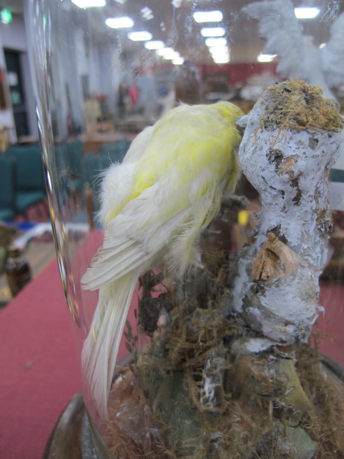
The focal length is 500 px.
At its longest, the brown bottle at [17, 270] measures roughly 0.6 ft.
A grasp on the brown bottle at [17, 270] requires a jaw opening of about 0.3 ft.
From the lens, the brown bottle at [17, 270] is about 6.1 ft away.
